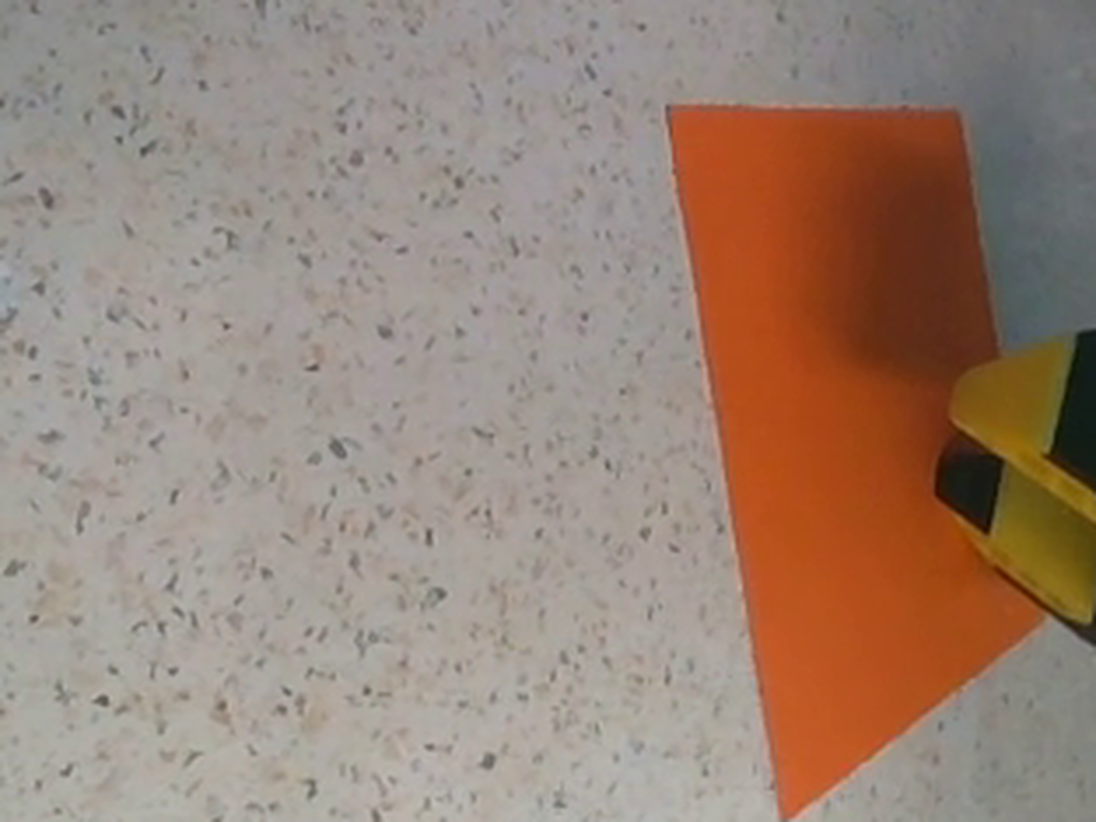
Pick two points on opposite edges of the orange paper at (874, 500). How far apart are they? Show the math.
Actual span ≈ 18.9 cm
Endpoints: (812, 112), (911, 723)
Span in the image = √((911 - 812)² + (723 - 112)²) = 619 px
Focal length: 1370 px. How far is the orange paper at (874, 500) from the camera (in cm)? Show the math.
Distance = focal length · actual span / span in the image = 1370 · 18.9 / 619 = 41.8 cm
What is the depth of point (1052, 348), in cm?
36.5
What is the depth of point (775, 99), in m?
0.409
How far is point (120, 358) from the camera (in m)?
0.229
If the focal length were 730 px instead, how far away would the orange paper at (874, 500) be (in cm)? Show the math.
Distance = focal length · actual span / span in the image = 730 · 18.9 / 619 = 22.3 cm
